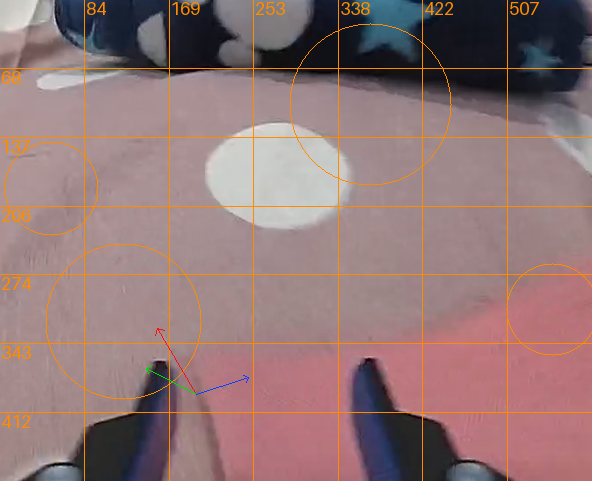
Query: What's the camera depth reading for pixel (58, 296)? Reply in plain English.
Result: It's roughly 20.0 cm from the lens.
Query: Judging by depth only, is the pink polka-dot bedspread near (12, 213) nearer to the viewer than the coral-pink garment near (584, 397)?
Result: No.
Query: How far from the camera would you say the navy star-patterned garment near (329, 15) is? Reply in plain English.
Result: 30.9 cm or so.
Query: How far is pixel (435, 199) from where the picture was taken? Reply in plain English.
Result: Somewhere near 25.5 cm.
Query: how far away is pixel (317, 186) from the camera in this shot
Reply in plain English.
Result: Around 25.3 cm.
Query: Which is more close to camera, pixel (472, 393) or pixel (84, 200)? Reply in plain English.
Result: Closer: pixel (472, 393)
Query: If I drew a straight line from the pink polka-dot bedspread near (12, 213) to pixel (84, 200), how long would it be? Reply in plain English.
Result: Straight line: 3.6 cm.
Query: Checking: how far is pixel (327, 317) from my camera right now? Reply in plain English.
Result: About 20.3 cm.
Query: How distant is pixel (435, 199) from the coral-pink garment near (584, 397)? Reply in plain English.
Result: Close to 11.7 cm.
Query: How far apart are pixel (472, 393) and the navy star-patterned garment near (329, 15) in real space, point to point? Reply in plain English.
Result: Roughly 23.2 cm in a straight line.
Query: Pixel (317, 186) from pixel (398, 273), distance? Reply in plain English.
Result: ~6.0 cm
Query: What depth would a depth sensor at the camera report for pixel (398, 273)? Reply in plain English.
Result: Pixel (398, 273) sits about 22.1 cm away.
